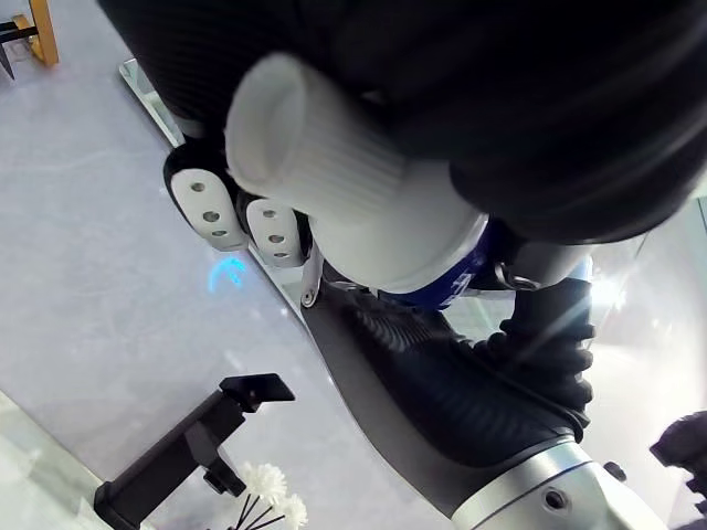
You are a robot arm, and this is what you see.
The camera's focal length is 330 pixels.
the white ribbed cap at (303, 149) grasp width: 2.2 centimetres
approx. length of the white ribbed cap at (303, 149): 3.5 centimetres
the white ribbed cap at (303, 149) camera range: 5.7 centimetres
